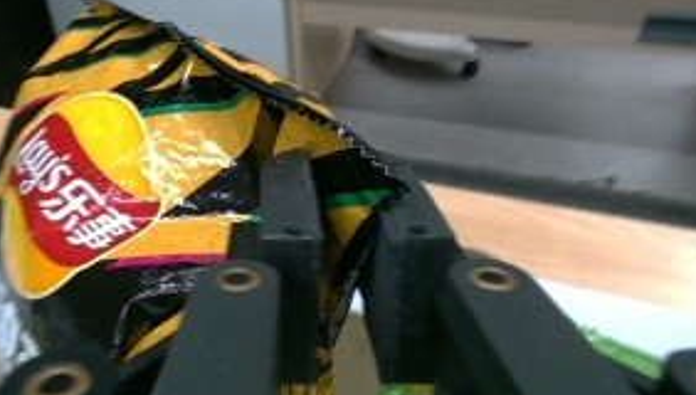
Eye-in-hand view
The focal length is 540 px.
Determine whether point <270, 369> is located at a distance greater than 3 cm from the camera. True or false? true
Next, the distance between point <675, 65> and point <640, 243>. Answer in a sentence. Measured point to point, point <675, 65> and point <640, 243> are 180.3 cm apart.
What distance is point <475, 282> from the camera at? Answer in a sentence. The depth of point <475, 282> is 7.2 cm.
How far back from the lens is point <581, 55>? Answer in a sentence. The distance between the lens and point <581, 55> is 193.4 cm.
